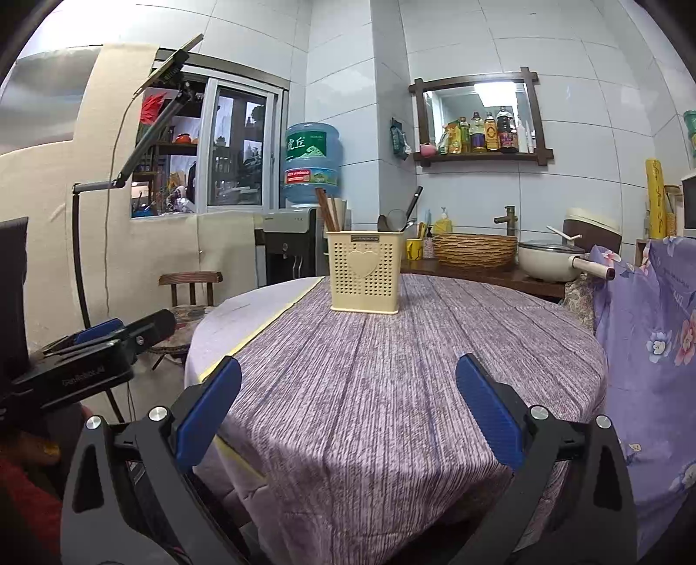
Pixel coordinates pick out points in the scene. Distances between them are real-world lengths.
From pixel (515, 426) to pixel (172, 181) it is 54.8 inches.
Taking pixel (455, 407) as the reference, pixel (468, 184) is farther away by 39.9 inches.
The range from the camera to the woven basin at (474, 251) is 35.5 inches.
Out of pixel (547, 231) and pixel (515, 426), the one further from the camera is pixel (547, 231).
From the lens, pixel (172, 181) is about 39.6 inches away.
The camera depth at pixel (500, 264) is 35.7 inches.
